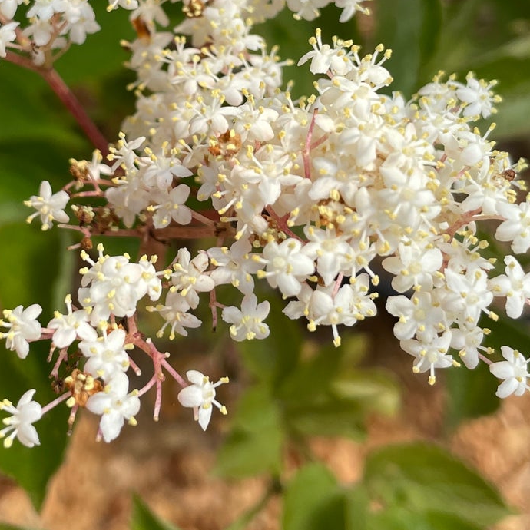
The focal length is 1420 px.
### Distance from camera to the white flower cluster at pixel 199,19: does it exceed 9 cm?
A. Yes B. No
A

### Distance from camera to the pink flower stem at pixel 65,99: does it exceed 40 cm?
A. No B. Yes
A

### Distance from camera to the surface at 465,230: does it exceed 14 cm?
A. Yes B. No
A

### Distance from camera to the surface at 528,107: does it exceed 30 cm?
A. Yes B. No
B

